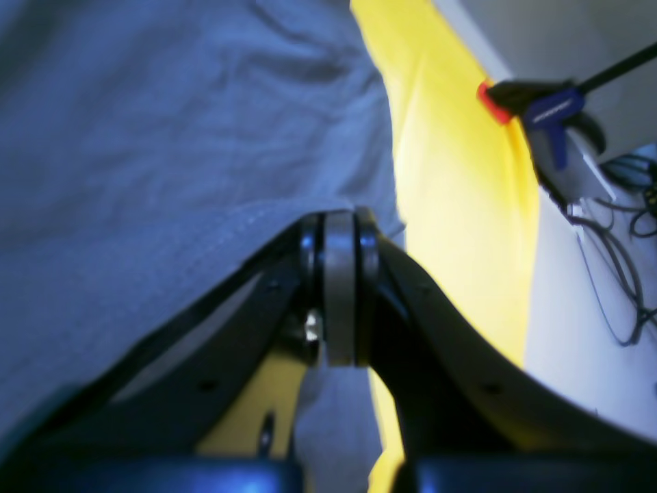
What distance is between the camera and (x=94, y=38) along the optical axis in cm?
18.8

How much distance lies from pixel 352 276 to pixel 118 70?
0.175m

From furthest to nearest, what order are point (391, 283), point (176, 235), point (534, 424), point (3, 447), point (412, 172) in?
point (412, 172), point (176, 235), point (3, 447), point (391, 283), point (534, 424)

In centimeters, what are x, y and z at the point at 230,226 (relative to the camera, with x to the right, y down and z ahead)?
(-5.2, -1.0, 20.4)

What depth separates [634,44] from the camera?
1.397ft

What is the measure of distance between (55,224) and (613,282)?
718 millimetres

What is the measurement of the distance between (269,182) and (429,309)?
170 millimetres

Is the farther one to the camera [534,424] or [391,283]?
[391,283]

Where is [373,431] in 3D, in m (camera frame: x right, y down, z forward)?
(0.028, 0.113, 0.228)

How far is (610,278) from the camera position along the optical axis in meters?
0.582

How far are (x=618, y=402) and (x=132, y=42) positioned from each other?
2.076 ft

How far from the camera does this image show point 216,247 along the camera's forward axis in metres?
0.197

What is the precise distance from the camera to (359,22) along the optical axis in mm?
327

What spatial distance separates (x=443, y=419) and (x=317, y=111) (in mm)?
242

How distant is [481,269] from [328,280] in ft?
0.977

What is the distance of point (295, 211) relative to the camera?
23.2 cm

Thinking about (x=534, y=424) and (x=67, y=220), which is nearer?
(x=534, y=424)

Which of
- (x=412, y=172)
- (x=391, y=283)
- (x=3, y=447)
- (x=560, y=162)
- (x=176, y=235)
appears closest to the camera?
(x=391, y=283)

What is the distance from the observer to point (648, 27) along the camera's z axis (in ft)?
1.347

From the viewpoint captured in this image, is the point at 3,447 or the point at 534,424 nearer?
the point at 534,424

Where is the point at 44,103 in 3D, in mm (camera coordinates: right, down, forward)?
(-122, -61, 166)

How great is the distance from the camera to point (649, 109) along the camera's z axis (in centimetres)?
48.4

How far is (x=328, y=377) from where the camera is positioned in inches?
8.48
